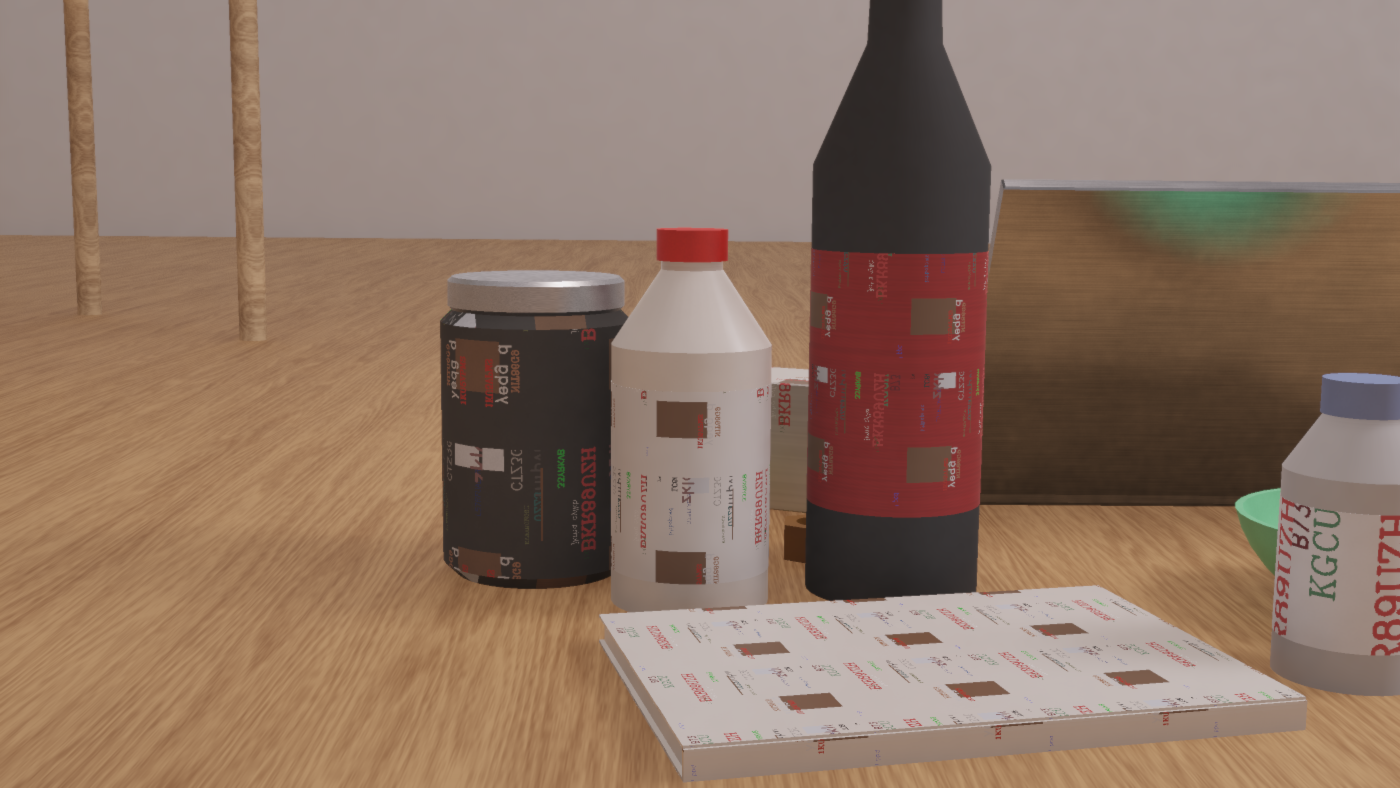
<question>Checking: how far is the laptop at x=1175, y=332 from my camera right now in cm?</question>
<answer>The depth is 80.0 cm.</answer>
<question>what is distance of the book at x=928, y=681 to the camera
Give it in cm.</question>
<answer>About 54.1 cm.</answer>
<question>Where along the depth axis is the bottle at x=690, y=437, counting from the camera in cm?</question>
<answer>The bottle at x=690, y=437 sits about 64.1 cm away.</answer>
